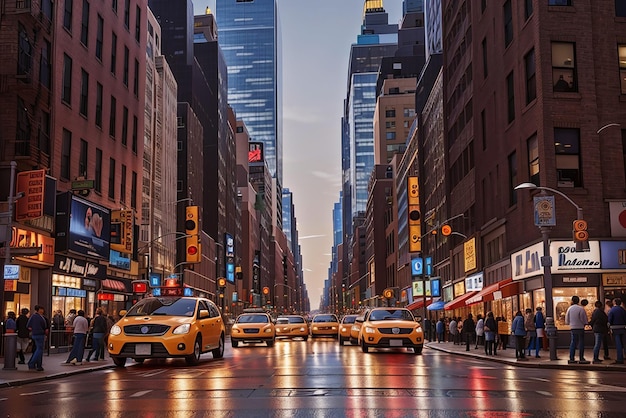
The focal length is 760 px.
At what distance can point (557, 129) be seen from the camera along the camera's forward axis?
3466 centimetres

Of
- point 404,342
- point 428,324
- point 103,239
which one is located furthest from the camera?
point 428,324

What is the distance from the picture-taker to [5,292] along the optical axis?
30125 mm

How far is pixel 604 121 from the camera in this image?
114 feet

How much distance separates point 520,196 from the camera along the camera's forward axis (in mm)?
38219

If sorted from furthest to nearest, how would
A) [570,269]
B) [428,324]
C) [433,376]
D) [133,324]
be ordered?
[428,324], [570,269], [133,324], [433,376]

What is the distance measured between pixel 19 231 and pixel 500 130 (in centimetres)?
2613

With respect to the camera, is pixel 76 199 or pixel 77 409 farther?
pixel 76 199

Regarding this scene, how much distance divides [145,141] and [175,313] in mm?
53249

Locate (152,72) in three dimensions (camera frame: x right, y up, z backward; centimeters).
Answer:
(-1610, 1369, -7644)

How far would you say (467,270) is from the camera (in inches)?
2077

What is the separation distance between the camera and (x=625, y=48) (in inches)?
1396

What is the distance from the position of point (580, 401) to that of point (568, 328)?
2377 cm

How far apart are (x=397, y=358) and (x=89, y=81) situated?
2429 cm

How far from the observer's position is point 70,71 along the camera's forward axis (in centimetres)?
3781

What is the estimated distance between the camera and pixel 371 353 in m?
28.8

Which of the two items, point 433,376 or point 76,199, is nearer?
point 433,376

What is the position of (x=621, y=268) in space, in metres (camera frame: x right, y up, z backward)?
(13.73, -2.65, -33.91)

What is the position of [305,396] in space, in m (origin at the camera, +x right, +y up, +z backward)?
(-0.12, -3.10, -12.59)

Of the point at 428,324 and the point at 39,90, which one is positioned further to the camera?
the point at 428,324

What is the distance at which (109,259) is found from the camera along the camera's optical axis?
4222 cm

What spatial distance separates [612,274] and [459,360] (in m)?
11.9

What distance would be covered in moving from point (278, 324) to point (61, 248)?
55.2 ft
